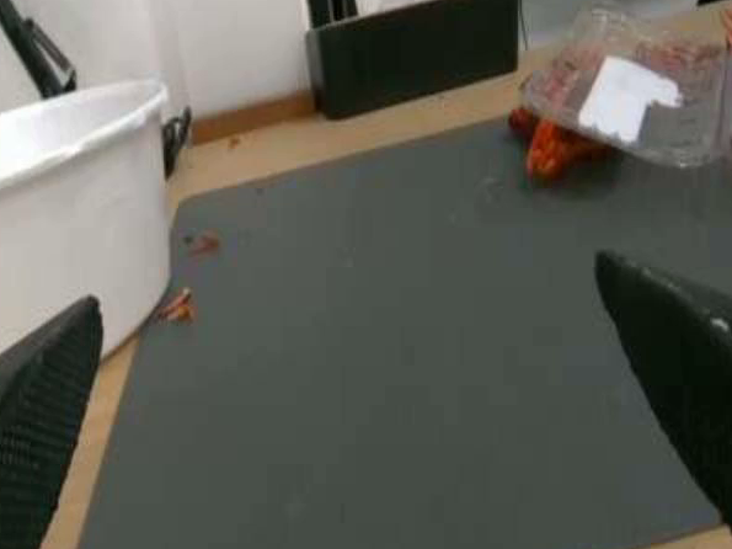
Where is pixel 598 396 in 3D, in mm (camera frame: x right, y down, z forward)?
(80, 32, 222)

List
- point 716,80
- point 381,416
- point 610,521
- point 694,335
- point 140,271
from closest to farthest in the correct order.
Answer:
1. point 694,335
2. point 610,521
3. point 381,416
4. point 140,271
5. point 716,80

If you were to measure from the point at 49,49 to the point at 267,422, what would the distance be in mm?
463

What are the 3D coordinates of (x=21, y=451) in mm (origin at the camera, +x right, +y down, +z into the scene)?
(-53, 21, 88)

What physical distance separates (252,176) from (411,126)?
0.16 meters

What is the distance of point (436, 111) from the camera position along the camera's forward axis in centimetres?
60.5

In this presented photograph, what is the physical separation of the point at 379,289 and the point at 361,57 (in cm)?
36.6

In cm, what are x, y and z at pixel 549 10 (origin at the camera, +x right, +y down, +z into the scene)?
(83.5, -91.7, 284.3)

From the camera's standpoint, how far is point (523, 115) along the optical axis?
463 mm

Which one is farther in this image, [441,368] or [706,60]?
[706,60]

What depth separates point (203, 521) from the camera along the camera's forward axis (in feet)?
0.65

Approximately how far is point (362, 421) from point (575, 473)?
7.4 cm

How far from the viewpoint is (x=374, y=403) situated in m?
0.24

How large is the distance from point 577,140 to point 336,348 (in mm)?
211

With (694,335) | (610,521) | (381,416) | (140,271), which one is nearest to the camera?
(694,335)

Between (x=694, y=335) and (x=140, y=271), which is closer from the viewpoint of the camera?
(x=694, y=335)

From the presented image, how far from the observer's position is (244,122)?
2.255 feet

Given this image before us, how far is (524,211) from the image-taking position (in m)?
0.36

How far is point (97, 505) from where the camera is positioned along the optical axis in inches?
8.38

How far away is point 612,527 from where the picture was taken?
6.94 inches

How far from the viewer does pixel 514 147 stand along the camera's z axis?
18.35 inches

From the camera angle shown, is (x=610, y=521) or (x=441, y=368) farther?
(x=441, y=368)

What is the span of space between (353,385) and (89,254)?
0.456ft
